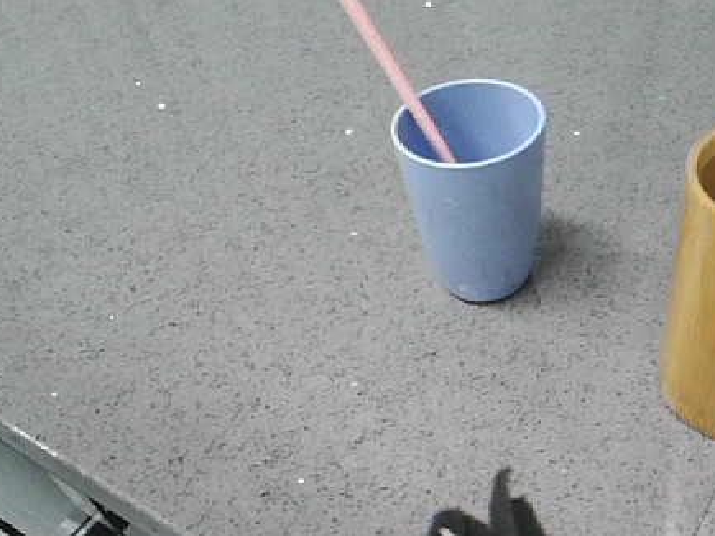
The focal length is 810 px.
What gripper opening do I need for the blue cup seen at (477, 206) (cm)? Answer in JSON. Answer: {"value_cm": 6.9}
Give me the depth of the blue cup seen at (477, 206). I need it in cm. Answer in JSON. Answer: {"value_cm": 40.4}
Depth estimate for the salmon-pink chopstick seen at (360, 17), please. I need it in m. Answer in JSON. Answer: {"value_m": 0.399}
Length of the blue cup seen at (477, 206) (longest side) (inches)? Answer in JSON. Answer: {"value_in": 4.7}
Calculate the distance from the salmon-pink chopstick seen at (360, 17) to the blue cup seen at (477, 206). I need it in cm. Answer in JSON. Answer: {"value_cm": 10.8}
